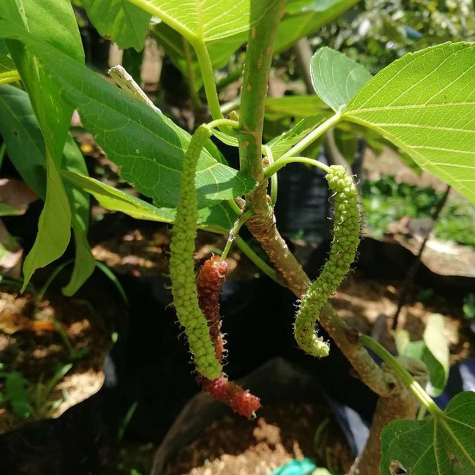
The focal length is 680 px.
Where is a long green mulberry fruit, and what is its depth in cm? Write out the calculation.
Location: (186, 264)
Edges: (196, 129), (202, 374)
Span in the image = √((202 - 196)² + (374 - 129)²) = 245 px
Actual span ≈ 8.0 cm
Depth = focal length · actual span / span in the image = 680 · 8.0 / 245 = 22.2 cm
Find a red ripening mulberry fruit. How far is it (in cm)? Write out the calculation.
Location: (212, 316)
Edges: (206, 261), (236, 413)
Span in the image = √((236 - 206)² + (413 - 261)²) = 155 px
Actual span ≈ 6.2 cm
Depth = focal length · actual span / span in the image = 680 · 6.2 / 155 = 27.2 cm
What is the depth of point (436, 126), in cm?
25.6
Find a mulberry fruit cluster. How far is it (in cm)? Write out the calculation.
Location: (333, 263)
Edges: (307, 352), (350, 176)
Span in the image = √((350 - 307)² + (352 - 176)²) = 181 px
Actual span ≈ 6.5 cm
Depth = focal length · actual span / span in the image = 680 · 6.5 / 181 = 24.4 cm
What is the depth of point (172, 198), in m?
0.23
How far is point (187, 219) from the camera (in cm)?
21.3
